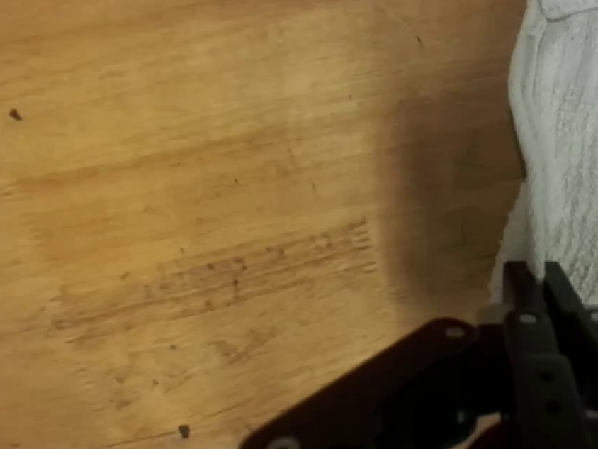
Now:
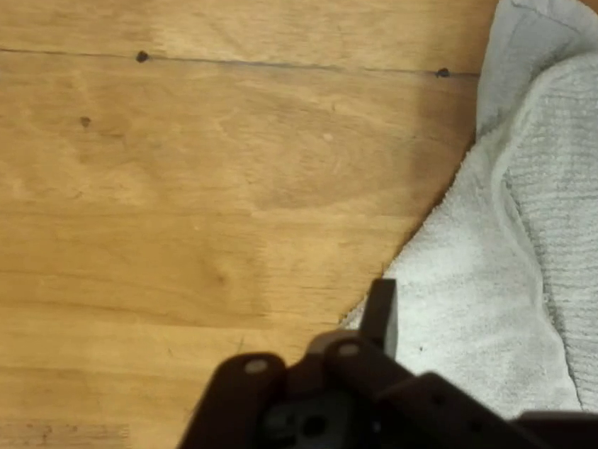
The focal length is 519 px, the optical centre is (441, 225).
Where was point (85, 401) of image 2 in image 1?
[293, 187]
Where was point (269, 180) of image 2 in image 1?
out of view
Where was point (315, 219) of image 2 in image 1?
out of view
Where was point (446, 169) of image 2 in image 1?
out of view
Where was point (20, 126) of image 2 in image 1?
out of view
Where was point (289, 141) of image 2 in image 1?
out of view
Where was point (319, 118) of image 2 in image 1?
out of view
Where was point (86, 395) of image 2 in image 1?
[293, 176]
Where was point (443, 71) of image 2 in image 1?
out of view
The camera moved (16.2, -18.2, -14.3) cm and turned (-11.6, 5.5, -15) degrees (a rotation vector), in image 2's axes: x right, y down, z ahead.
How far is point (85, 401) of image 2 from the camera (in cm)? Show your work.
In image 1: (293, 187)
Lens distortion: small
Without the rotation = (293, 187) rotated by (11.6, -5.5, 15) degrees = (260, 29)
Shift in y = 29 − 401 = -372 px
Pixels from centre = 29 − 225 = -196 px
Depth = (focal length × move down − pixels from centre × move ahead) / shift = (519 × (-18.2) − (-196) × (-14.3)) / (-372) = (-9445.8 − 2802.8) / (-372) = -12248.6 / (-372) = 32.9 cm
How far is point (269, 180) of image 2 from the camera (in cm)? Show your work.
In image 1: out of view, so can't triangulate
Depth ≈ 27.2 cm
